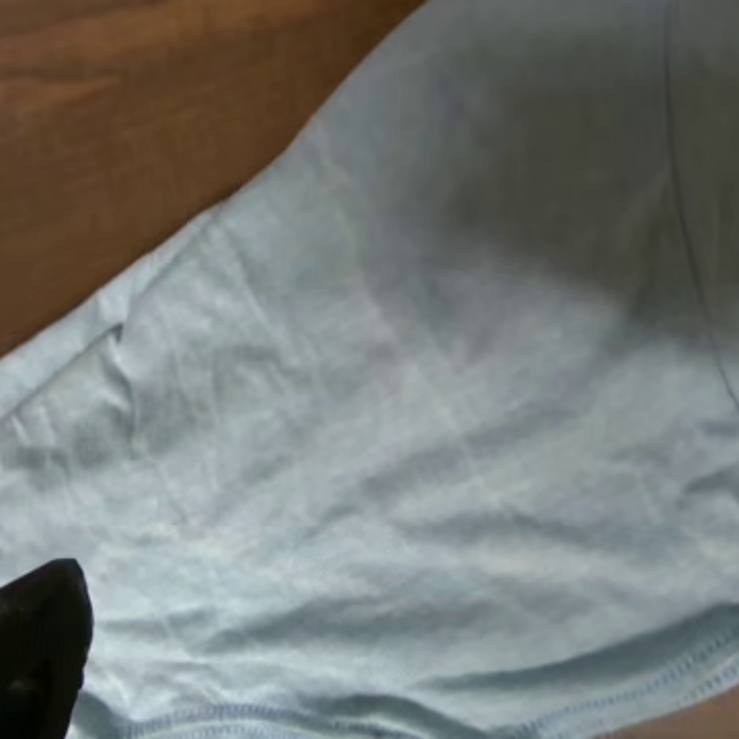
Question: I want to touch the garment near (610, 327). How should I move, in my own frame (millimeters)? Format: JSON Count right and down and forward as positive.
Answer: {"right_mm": 55, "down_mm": -4, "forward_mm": 103}

